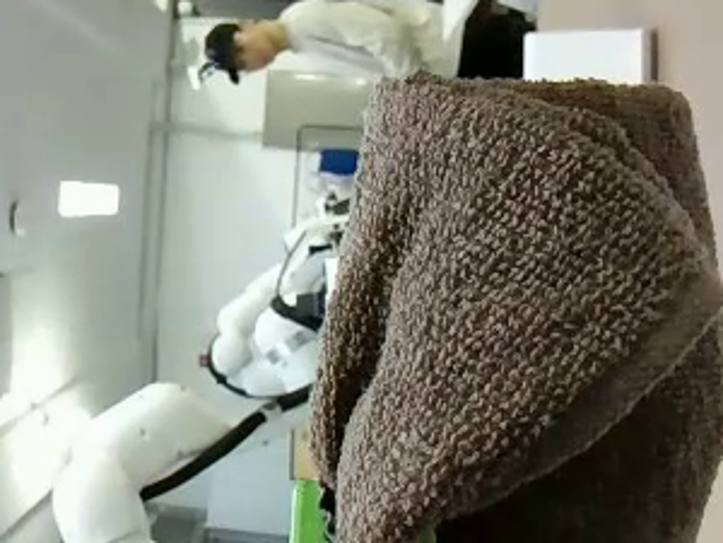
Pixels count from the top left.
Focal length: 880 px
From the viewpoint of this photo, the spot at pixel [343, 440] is 0.13 meters away.
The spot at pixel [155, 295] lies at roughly 5.49 meters from the camera.
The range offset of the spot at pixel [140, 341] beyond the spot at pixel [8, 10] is 1.94 meters.
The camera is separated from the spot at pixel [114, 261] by 4.94 meters.
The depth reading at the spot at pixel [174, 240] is 5.49 meters.
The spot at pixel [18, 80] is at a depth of 3.60 meters.
